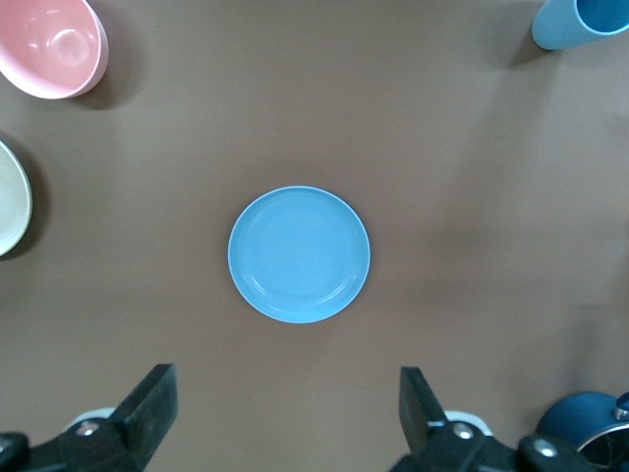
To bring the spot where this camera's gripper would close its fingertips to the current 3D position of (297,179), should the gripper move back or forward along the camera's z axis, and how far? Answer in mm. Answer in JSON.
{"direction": "forward", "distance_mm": 369}

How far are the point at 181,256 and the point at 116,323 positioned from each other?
153 mm

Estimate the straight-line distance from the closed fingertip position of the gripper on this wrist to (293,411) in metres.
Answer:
0.50

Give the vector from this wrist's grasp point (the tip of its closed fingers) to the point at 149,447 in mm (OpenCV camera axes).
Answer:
(-45, 11, -38)

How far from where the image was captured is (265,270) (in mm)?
554

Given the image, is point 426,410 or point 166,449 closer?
point 426,410

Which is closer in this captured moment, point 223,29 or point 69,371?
point 223,29

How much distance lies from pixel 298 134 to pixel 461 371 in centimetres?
43.6

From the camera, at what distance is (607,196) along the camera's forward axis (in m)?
0.53

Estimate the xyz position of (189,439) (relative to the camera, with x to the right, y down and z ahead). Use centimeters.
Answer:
(-21.1, 33.2, 62.2)

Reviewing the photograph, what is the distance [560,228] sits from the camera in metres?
0.54

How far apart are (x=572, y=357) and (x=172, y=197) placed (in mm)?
650

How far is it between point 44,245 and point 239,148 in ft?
1.07

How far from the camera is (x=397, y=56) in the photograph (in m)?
0.50

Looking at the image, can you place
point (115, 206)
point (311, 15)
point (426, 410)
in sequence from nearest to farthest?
1. point (426, 410)
2. point (311, 15)
3. point (115, 206)

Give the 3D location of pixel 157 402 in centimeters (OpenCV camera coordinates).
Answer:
(-5.6, 5.8, 13.2)

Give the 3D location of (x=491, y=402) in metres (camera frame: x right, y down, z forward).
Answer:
(0.278, 0.263, 0.601)

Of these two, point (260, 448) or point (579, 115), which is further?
point (260, 448)

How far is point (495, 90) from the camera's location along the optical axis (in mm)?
505

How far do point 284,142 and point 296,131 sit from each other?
0.02 meters

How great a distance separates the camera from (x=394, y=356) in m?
0.59

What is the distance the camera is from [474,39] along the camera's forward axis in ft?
1.61

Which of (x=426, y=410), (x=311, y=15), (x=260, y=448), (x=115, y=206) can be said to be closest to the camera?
(x=426, y=410)

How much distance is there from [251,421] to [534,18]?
710 millimetres

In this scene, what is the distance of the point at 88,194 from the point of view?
541 millimetres

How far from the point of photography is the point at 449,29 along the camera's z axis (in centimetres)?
49.0

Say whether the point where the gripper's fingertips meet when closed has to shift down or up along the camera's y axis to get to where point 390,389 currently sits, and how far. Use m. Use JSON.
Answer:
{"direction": "down", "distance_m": 0.181}
